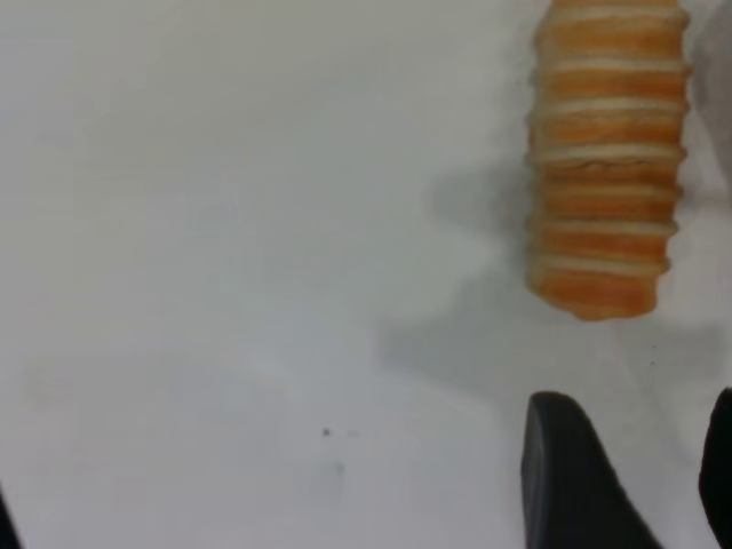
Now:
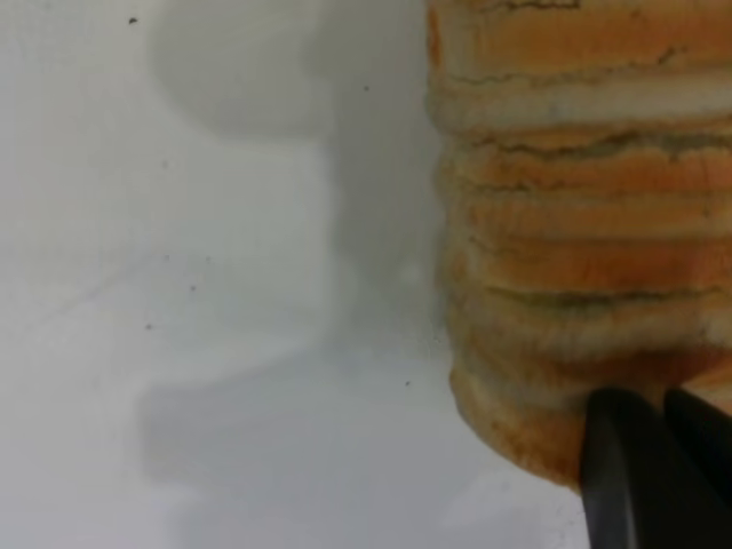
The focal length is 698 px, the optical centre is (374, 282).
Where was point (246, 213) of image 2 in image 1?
[447, 210]
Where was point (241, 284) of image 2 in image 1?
[441, 241]
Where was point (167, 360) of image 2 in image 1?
[405, 272]
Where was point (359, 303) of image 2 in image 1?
[491, 255]
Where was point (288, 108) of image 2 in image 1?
[470, 168]
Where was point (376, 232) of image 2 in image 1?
[502, 223]
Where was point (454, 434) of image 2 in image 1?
[530, 322]
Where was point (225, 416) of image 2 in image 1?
[426, 301]
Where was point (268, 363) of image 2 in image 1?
[447, 278]
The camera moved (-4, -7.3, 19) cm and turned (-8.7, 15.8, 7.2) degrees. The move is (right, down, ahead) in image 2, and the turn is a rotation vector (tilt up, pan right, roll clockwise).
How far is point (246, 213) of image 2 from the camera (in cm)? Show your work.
Same point in image 1: (447, 210)
Lens distortion: small
Without the rotation = (447, 210) rotated by (8.7, -15.8, -7.2) degrees = (235, 102)
Parallax in y = 102 - 213 = -111 px
Pixels from centre = 102 - 282 = -180 px
Depth = (focal length * move down - pixels from centre * move ahead) / parallax = (698 * (-7.3) - (-180) * 19) / (-111) = (-5095.4 - (-3420)) / (-111) = -1675.4 / (-111) = 15.1 cm
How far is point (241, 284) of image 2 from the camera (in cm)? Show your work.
Same point in image 1: (441, 241)
Lens distortion: small
Without the rotation = (441, 241) rotated by (8.7, -15.8, -7.2) degrees = (234, 135)
Parallax in y = 135 - 284 = -149 px
Pixels from centre = 135 - 282 = -147 px
Depth = (focal length * move down - pixels from centre * move ahead) / parallax = (698 * (-7.3) - (-147) * 19) / (-149) = (-5095.4 - (-2793)) / (-149) = -2302.4 / (-149) = 15.5 cm
